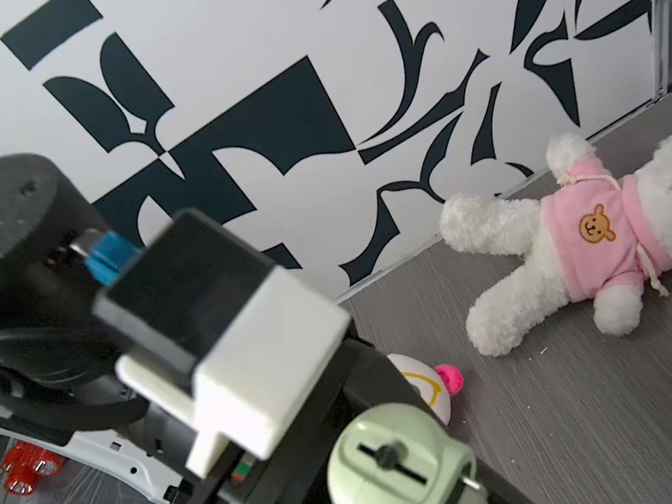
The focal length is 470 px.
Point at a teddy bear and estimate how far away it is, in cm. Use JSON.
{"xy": [609, 231], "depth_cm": 49.0}
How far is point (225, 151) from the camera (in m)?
0.610
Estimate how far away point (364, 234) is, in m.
0.755
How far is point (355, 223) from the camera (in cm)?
73.6
